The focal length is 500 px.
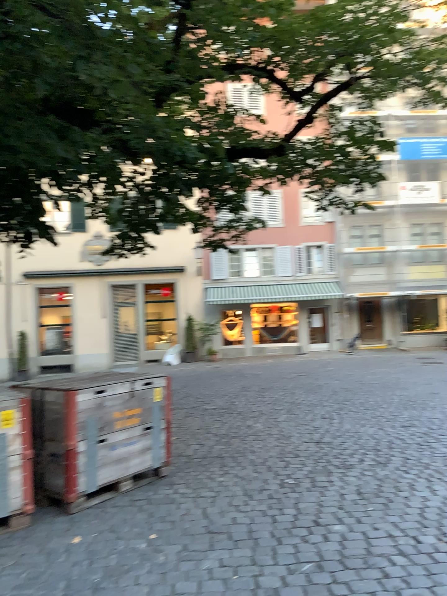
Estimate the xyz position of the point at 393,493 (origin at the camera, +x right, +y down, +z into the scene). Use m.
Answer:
(1.36, 1.61, 3.96)

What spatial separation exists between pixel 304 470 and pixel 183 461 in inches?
47.3

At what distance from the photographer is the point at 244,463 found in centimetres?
482

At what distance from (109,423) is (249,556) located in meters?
1.66

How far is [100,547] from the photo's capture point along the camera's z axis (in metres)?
3.19

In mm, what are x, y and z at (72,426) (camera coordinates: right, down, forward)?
(-1187, 1062, 3926)

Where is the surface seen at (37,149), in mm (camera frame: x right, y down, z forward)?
(-1596, -1228, 4285)

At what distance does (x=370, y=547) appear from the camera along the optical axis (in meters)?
3.10

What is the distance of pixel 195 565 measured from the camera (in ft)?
9.59

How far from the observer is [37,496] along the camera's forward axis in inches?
159

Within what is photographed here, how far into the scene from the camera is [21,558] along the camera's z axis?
10.1 ft

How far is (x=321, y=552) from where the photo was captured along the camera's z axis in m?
3.05

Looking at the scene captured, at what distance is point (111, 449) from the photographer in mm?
4168

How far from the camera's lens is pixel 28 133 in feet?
13.1
